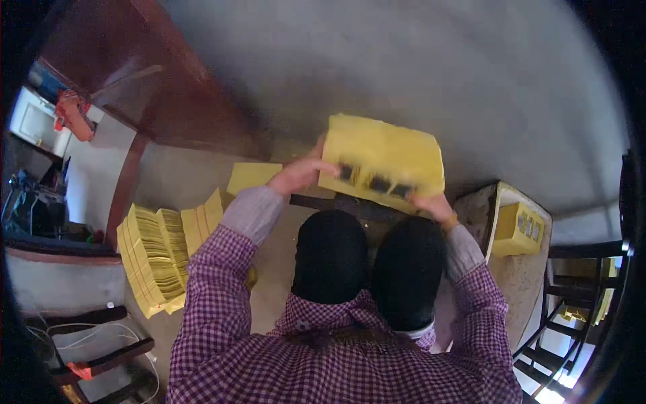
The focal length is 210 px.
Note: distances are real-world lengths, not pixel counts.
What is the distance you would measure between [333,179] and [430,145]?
0.656 feet

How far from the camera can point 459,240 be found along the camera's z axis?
0.325 metres

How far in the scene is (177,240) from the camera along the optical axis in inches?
30.55

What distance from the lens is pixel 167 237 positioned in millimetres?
719

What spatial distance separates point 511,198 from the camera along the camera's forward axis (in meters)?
0.434

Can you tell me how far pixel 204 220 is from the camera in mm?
712

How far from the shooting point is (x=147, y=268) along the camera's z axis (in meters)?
0.566

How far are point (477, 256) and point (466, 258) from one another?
2.5 cm

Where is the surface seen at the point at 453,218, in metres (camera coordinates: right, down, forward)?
(0.269, 0.034, 0.349)

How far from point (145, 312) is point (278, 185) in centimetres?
82.3

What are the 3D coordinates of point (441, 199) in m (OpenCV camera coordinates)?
(0.231, -0.003, 0.342)

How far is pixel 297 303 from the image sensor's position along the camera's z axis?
0.349 metres

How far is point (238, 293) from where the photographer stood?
0.286 m

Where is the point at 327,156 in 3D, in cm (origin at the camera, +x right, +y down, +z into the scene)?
(1.5, -7.7, 35.2)

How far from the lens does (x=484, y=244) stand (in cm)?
44.2

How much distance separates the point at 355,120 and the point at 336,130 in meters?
0.039
